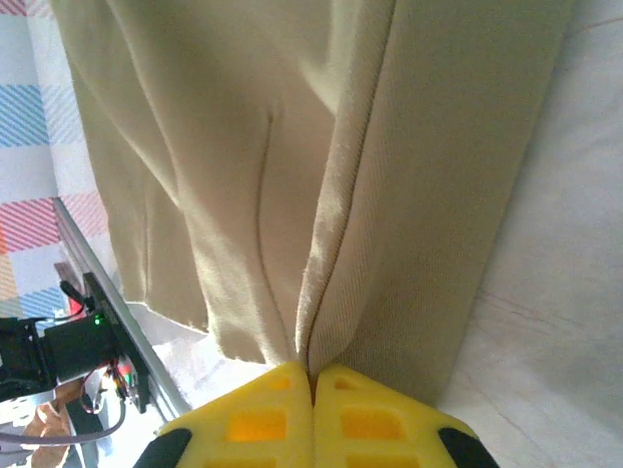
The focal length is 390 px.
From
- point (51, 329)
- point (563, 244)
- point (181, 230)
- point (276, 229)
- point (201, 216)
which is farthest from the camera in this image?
point (51, 329)

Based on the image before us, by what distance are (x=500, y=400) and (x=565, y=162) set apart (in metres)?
0.059

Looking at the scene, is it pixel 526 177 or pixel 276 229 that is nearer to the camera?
pixel 526 177

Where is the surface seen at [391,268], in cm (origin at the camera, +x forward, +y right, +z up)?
(9.4, 1.9, -0.8)

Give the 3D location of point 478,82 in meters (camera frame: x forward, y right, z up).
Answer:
(0.080, 0.034, 0.031)

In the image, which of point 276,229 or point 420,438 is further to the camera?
point 276,229

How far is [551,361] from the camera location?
86 millimetres

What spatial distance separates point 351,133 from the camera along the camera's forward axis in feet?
0.279

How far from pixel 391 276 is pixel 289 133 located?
0.063 meters

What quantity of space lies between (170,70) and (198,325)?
0.436 feet

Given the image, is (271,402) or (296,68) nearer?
(271,402)

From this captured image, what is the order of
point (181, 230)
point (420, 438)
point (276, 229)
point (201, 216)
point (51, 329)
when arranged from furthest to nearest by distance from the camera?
point (51, 329) > point (181, 230) > point (201, 216) > point (276, 229) > point (420, 438)

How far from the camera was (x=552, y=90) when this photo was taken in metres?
0.076

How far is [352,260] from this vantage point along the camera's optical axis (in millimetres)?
90

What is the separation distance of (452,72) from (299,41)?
56 millimetres

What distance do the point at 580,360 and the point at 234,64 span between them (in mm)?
136

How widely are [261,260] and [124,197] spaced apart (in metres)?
0.162

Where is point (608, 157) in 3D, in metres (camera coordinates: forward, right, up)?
(0.072, 0.054, 0.014)

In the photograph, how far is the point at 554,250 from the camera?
8.1 cm

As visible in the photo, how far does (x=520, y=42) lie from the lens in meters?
0.075

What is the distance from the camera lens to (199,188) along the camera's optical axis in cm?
16.2

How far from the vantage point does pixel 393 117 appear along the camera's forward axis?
81mm

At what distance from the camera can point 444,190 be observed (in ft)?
0.290
